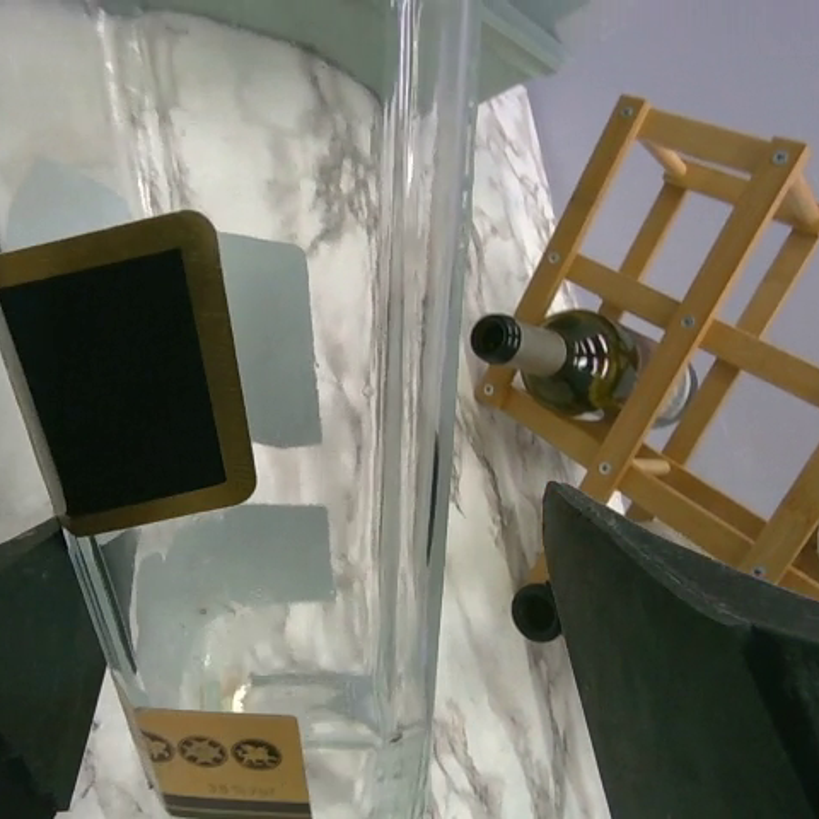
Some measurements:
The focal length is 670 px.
Does dragging the wine rack at (x=763, y=186) leftward take it away from the middle of the image?
A. yes
B. no
B.
Swinging the camera right or left: which one points it more away from the wine bottle at (x=580, y=362)?
A. left
B. right
A.
